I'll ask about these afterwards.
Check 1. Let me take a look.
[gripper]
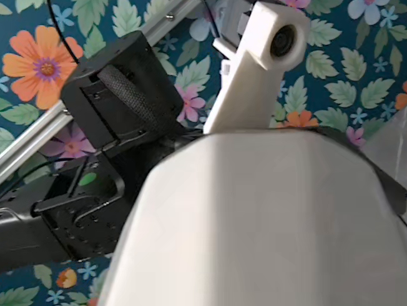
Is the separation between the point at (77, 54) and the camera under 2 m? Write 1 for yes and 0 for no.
1

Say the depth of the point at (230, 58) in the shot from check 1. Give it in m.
0.251 m.

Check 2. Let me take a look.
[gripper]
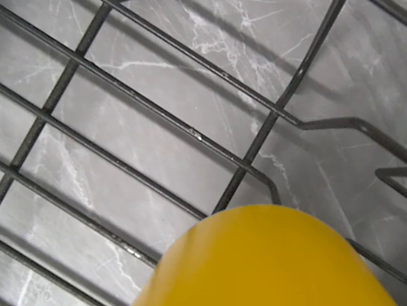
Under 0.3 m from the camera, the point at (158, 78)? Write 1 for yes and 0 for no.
1

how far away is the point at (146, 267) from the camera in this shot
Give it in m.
0.186 m.

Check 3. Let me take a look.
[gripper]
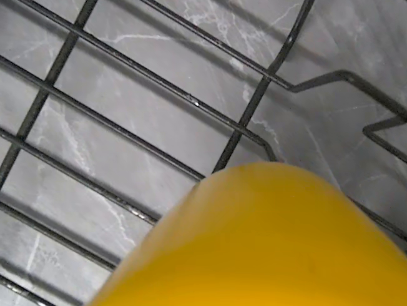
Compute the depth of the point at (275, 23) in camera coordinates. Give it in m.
0.204 m.

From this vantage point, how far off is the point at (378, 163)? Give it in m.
0.199 m.

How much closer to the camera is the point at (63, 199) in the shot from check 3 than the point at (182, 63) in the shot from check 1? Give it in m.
0.527 m.

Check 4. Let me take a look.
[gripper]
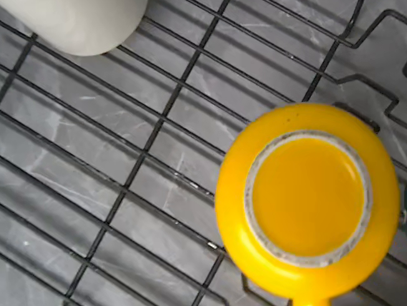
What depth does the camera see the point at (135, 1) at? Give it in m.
0.284 m.

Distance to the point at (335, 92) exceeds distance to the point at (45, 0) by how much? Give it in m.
0.053 m.

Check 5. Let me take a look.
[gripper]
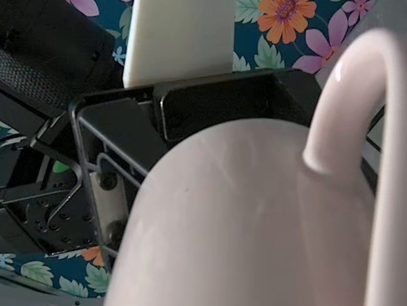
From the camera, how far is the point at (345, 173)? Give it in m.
0.081 m.

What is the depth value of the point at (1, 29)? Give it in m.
0.227 m.

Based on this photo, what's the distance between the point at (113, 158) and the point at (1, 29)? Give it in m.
0.117 m.

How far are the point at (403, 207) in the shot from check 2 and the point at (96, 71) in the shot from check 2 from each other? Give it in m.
0.145 m.

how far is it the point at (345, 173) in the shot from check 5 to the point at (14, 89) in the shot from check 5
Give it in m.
0.199 m.

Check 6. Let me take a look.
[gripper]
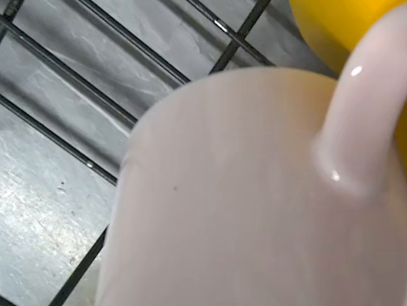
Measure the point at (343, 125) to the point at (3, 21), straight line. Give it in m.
0.166 m.

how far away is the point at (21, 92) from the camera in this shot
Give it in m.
0.204 m.

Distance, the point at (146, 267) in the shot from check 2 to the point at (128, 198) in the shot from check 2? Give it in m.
0.029 m.

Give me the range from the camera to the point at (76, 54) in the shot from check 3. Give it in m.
0.208 m.

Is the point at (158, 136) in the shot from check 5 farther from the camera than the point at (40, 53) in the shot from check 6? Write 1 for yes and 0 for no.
0

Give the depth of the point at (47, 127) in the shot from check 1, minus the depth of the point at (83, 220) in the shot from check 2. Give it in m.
0.529 m.

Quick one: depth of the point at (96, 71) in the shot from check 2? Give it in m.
0.182 m.

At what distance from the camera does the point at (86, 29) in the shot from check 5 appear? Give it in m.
0.247 m.

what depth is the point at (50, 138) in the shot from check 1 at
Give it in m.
0.712 m.

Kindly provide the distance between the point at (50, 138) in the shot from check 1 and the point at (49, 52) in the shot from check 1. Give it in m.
0.124 m.

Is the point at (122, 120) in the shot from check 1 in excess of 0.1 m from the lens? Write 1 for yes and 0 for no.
1

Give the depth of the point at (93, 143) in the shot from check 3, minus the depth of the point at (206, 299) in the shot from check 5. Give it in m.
0.137 m.

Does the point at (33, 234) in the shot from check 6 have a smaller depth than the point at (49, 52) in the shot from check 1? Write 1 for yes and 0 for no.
1

